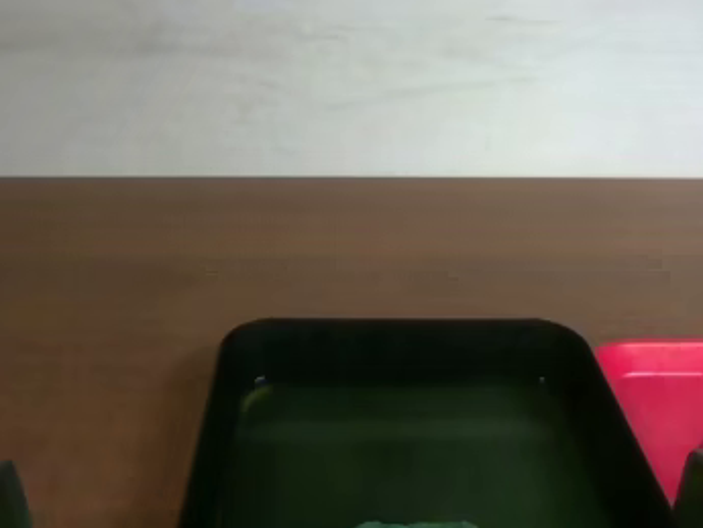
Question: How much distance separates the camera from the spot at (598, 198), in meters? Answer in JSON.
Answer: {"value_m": 0.604}

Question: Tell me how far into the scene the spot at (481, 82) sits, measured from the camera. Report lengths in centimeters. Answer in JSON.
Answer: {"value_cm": 59.7}

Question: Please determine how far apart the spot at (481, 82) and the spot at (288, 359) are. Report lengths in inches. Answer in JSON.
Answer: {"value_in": 13.9}

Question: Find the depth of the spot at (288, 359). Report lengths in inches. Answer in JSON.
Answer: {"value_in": 14.3}

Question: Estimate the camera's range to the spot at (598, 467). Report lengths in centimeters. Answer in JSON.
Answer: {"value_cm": 31.3}

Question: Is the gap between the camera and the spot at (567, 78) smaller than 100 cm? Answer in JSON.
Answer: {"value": true}

